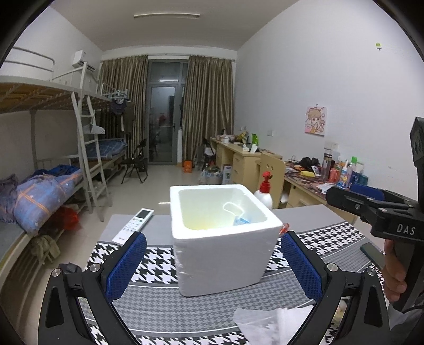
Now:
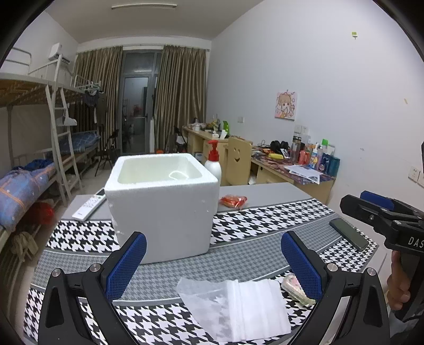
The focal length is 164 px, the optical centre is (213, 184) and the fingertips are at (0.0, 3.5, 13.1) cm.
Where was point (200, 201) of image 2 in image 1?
[265, 243]
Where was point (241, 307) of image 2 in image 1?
[289, 332]
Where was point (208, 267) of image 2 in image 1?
[260, 296]
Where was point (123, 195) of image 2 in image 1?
[195, 242]
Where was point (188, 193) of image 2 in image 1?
[255, 237]
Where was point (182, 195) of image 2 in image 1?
[249, 239]
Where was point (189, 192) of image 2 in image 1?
[257, 236]
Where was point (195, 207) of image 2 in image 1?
[260, 248]
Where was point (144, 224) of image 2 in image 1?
[208, 264]
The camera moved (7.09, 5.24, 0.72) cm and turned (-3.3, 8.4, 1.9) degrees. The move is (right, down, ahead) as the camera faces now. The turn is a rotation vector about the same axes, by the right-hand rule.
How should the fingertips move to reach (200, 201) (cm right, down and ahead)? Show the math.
Same point in image 1: (265, 243)
Lens distortion: too large to triangulate
Depth ≈ 25.4 cm
Right of the camera = (x - centre x) × depth / focal length = (200 - 213) × 25.4 / 164 = -2.0 cm
Down from the camera = (y - centre y) × depth / focal length = (201 - 184) × 25.4 / 164 = 2.6 cm
Offset = (right, down, depth) - fingertips = (-2.0, 2.6, 25.4) - (0.0, 3.5, 13.1) = (-2.0, -0.9, 12.3) cm
Between the fingers? no
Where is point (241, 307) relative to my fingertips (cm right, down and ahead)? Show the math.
Same point in image 1: (289, 332)
Lens distortion: too large to triangulate
Depth ≈ 20.2 cm
Right of the camera ≈ 4.5 cm
Down from the camera ≈ 19.4 cm
Offset = (right, down, depth) - fingertips = (4.5, 19.4, 20.2) - (0.0, 3.5, 13.1) = (4.5, 15.9, 7.1) cm
Between the fingers? no
